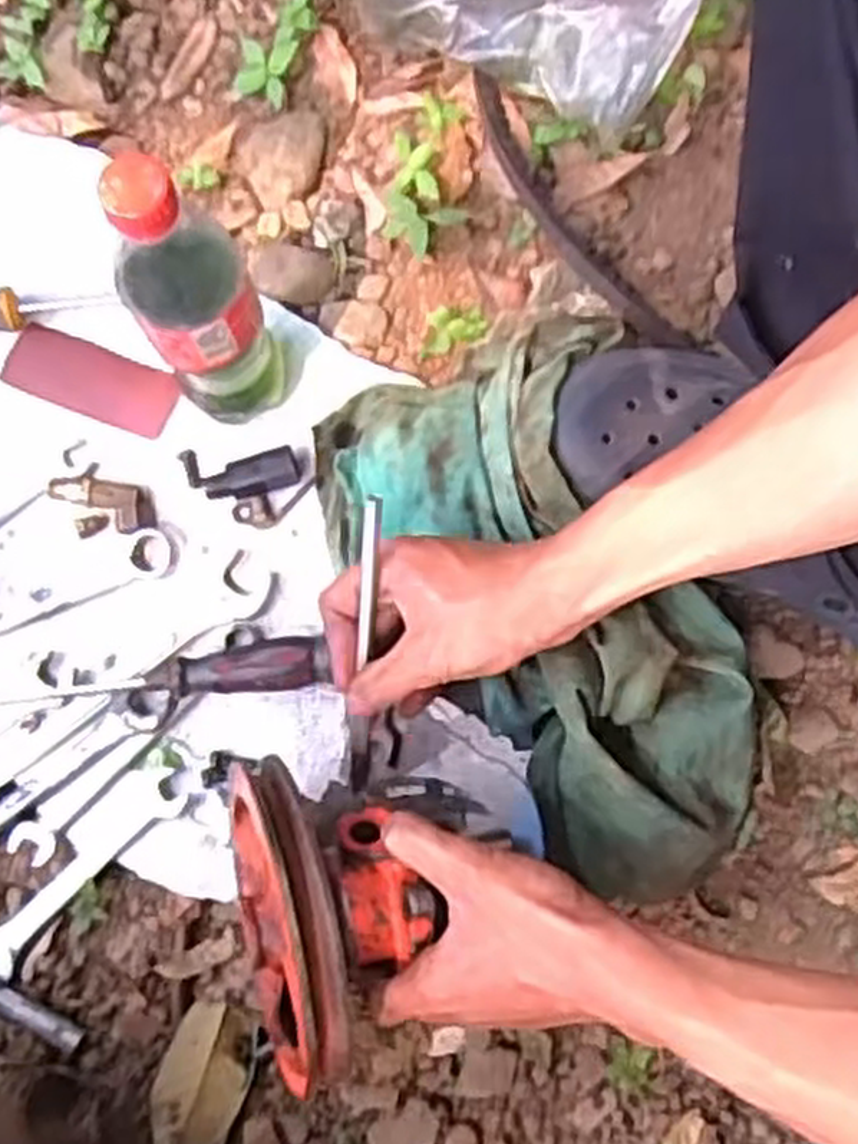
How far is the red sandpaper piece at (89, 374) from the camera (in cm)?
65.8
